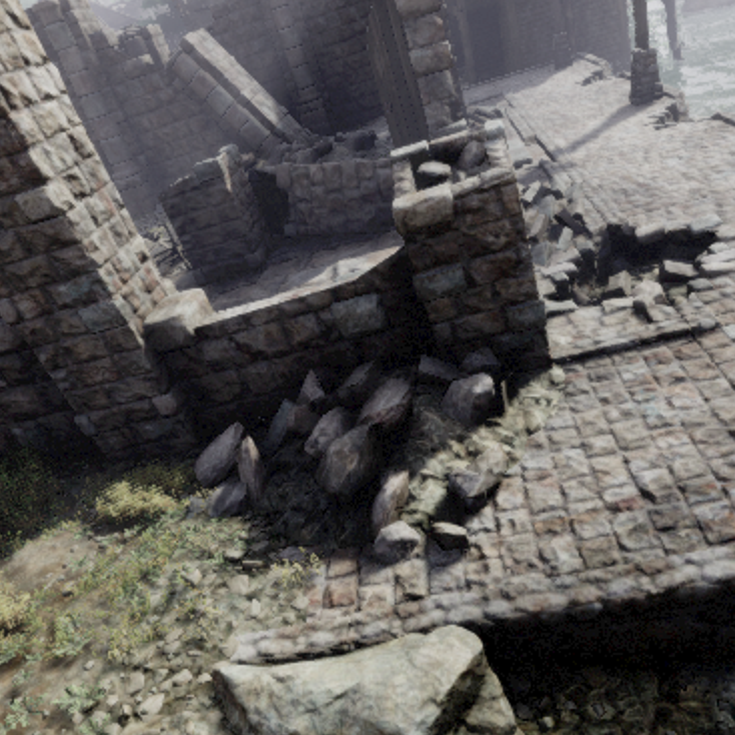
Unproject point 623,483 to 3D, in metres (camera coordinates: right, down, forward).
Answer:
(2.42, 1.10, 5.78)

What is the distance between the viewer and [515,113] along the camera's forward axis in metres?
21.0

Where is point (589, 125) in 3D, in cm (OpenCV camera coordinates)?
(604, -644, 1734)

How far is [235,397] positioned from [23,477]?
278 centimetres

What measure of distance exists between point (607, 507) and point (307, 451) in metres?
3.10

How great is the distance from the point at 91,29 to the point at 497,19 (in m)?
22.2

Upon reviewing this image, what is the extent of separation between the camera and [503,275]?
718 centimetres

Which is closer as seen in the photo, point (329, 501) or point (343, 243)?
point (329, 501)

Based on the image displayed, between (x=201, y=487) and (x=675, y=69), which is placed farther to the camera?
(x=675, y=69)

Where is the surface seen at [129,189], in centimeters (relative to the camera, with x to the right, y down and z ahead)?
(-737, -549, 2118)

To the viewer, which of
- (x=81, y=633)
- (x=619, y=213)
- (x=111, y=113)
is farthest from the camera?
(x=111, y=113)

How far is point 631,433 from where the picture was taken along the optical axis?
6.34m

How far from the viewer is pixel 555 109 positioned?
2022 centimetres

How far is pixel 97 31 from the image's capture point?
67.0 feet

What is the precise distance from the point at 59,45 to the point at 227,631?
766 inches

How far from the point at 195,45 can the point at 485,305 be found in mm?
16119

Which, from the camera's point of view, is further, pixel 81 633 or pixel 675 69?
pixel 675 69

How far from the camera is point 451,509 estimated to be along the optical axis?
6.16 m

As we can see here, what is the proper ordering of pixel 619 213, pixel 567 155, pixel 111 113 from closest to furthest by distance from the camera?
1. pixel 619 213
2. pixel 567 155
3. pixel 111 113

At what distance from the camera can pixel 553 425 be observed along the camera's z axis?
6846 millimetres

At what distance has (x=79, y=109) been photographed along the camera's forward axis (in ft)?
67.6

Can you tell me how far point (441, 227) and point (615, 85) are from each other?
17.2 metres

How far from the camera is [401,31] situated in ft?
52.9
